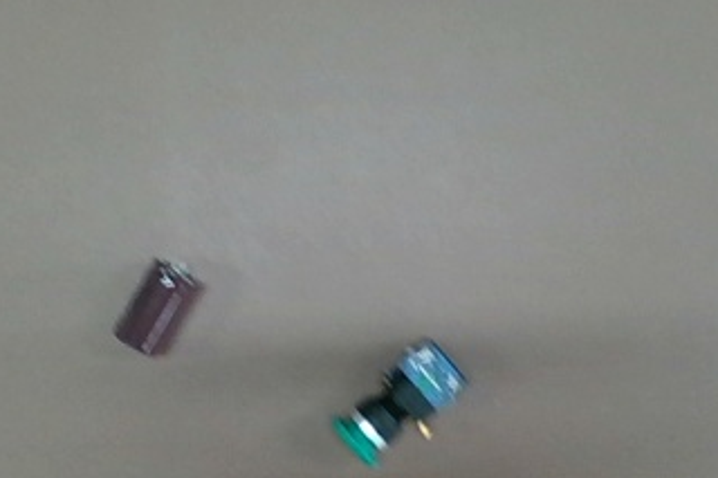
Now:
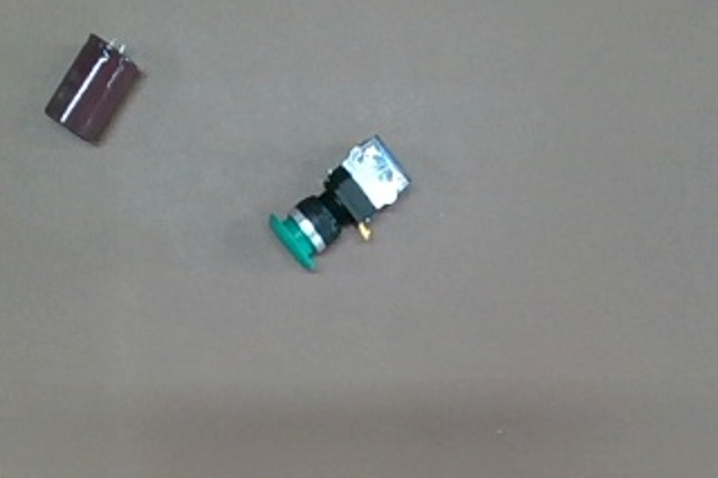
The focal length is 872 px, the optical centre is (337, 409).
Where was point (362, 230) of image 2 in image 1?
[421, 427]
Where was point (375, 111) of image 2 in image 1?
[429, 314]
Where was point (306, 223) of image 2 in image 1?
[365, 424]
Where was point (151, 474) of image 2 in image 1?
out of view
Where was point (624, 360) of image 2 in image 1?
out of view
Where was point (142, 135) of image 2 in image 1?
[204, 344]
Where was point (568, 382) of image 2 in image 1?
out of view
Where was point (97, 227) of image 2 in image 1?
[165, 431]
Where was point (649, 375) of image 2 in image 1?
out of view
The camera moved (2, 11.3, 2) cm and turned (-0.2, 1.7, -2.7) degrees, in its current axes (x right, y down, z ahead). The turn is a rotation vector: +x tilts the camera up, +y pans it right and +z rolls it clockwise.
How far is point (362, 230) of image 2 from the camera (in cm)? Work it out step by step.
Match in image 1: (421, 427)
Lens distortion: small
Without the rotation = (421, 427) rotated by (0.2, -1.7, 2.7) degrees = (394, 427)
Parallax in y = 427 − 230 = 197 px
Pixels from centre = 427 − 409 = 18 px
Depth = (focal length × move down − pixels from centre × move ahead) ÷ parallax = (872 × 11.3 − 18 × 2) ÷ 197 = (9853.6 − 36) ÷ 197 = 9817.6 ÷ 197 = 49.8 cm
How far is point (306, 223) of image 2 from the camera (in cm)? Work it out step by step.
Match in image 1: (365, 424)
Lens distortion: small
Without the rotation = (365, 424) rotated by (0.2, -1.7, 2.7) degrees = (338, 422)
Parallax in y = 422 − 223 = 199 px
Pixels from centre = 422 − 409 = 13 px
Depth = (focal length × move down − pixels from centre × move ahead) ÷ parallax = (872 × 11.3 − 13 × 2) ÷ 199 = (9853.6 − 26) ÷ 199 = 9827.6 ÷ 199 = 49.4 cm
